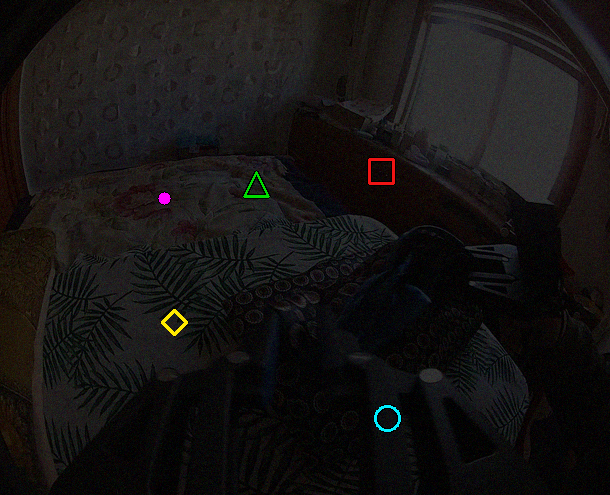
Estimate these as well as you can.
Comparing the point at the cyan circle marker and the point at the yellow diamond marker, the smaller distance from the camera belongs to the point at the cyan circle marker.
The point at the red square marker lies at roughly 135.5cm from the camera.
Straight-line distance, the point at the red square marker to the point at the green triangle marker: 81.4cm.
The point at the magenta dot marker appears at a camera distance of 78.3cm.
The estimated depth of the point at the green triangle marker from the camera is 102.1cm.
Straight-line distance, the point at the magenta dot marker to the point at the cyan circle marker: 94.9cm.
